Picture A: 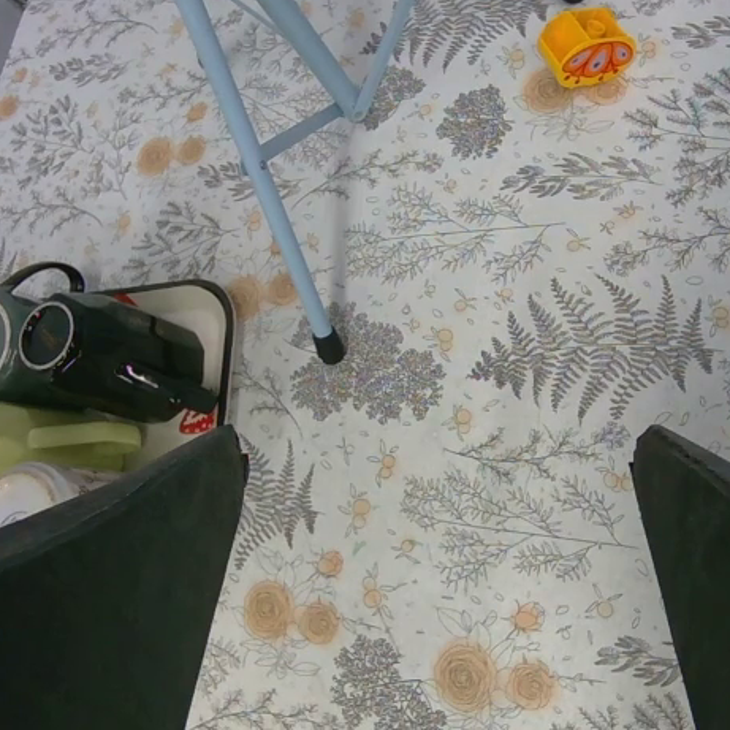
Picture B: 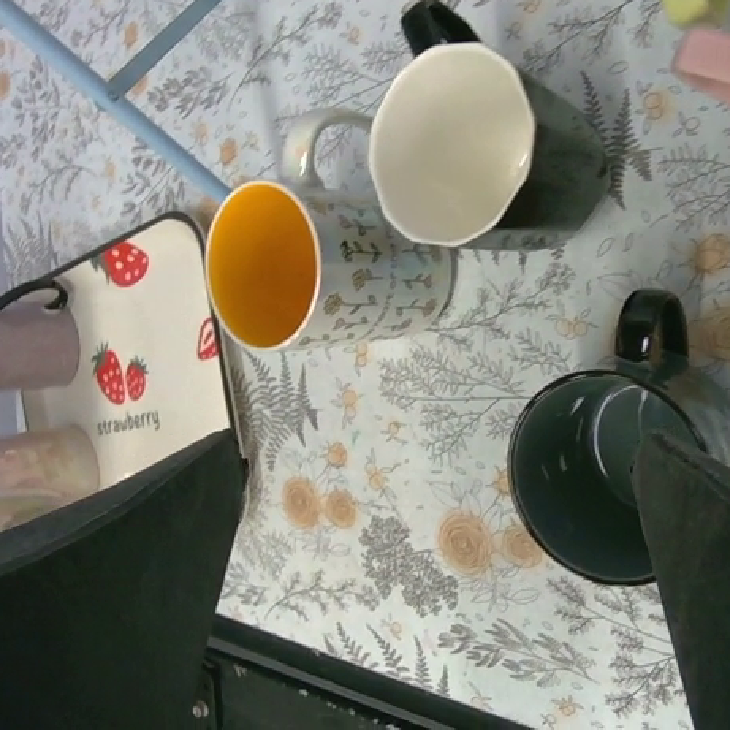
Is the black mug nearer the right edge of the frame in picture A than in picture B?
no
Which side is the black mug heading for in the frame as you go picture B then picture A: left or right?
left
